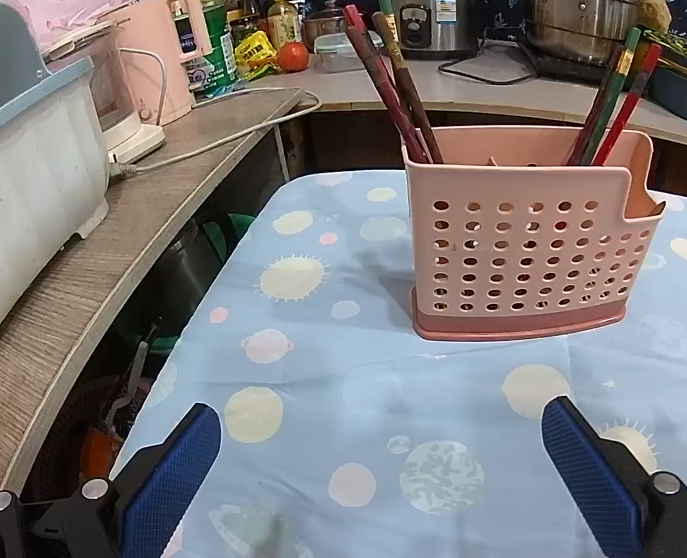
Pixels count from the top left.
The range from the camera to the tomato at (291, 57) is 0.820 m.
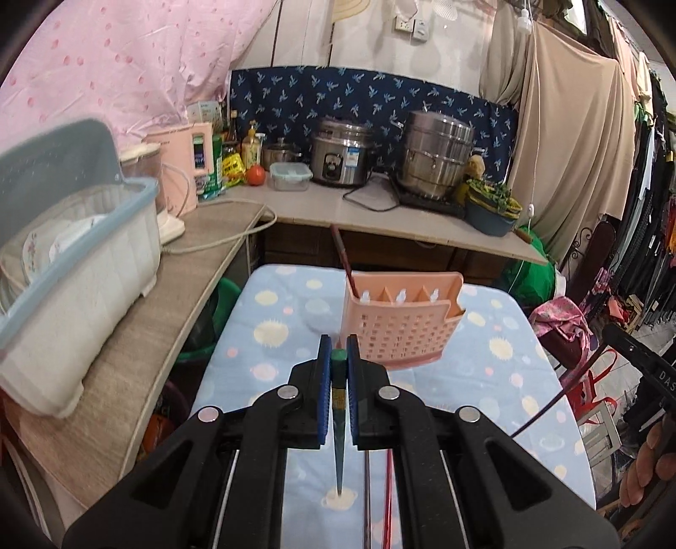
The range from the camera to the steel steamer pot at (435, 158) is 0.810 m.
